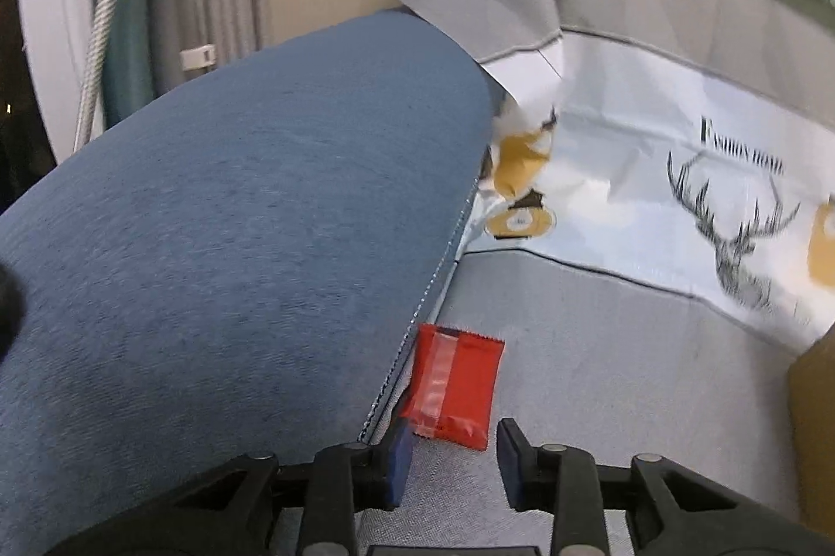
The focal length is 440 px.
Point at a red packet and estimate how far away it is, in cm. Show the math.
Location: (450, 392)
Opposite edges: (411, 378), (492, 395)
Apparent size = sqrt((492 - 411)^2 + (395 - 378)^2) = 83 px
Actual size: about 5.0 cm
Distance = focal length * actual size / apparent size = 440 * 5.0 / 83 = 26.5 cm
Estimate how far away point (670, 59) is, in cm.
35.1
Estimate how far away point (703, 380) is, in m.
0.286
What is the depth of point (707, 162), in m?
0.397
